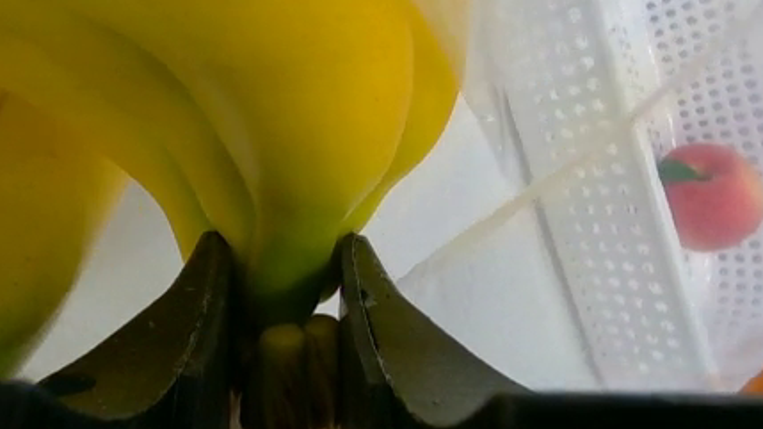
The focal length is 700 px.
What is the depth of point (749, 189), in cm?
45.8
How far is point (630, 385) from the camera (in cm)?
41.9
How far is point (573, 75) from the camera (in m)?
0.364
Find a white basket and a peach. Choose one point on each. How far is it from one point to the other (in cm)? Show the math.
White basket: pixel (607, 24), depth ≈ 33.4 cm
Peach: pixel (714, 189), depth ≈ 46.1 cm
Difference across the image ≈ 15.3 cm
Depth difference = 46.1 - 33.4 = 12.7 cm
Straight-line distance = √(difference across the image² + depth difference²) = √(15.3² + 12.7²) = 19.9 cm
